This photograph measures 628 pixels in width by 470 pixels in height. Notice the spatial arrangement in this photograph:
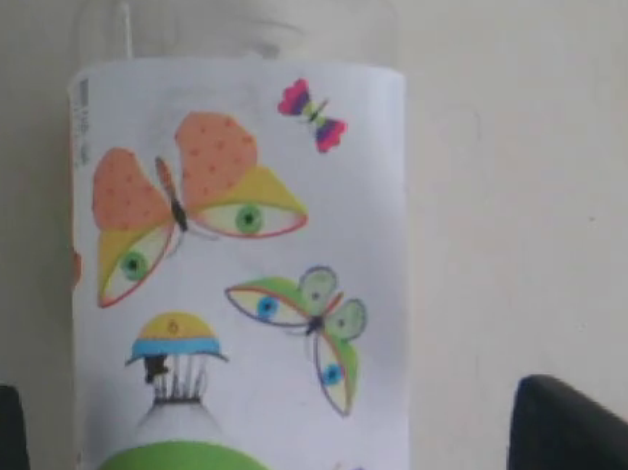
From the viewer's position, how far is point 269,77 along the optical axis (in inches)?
4.57

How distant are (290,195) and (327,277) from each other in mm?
15

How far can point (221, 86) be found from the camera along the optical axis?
0.375ft

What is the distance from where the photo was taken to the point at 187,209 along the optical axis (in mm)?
113

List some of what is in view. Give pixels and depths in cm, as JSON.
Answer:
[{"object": "bottle", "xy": [234, 248], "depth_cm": 11.3}]

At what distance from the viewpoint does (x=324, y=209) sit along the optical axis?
0.12 metres

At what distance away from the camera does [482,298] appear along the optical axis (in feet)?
0.67

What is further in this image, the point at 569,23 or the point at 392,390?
the point at 569,23

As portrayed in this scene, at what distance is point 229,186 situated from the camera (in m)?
0.11

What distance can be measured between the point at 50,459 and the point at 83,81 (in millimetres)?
61

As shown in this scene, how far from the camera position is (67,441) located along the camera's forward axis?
0.11 meters

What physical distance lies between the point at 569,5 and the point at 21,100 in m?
0.15

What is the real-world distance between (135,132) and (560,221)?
0.14 meters

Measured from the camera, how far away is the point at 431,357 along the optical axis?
0.648 ft

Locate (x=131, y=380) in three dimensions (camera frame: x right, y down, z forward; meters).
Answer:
(-0.029, 0.023, 0.113)

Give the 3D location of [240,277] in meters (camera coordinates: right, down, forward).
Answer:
(-0.012, 0.007, 0.113)

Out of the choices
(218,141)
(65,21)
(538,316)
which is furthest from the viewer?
(538,316)

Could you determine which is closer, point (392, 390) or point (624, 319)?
point (392, 390)
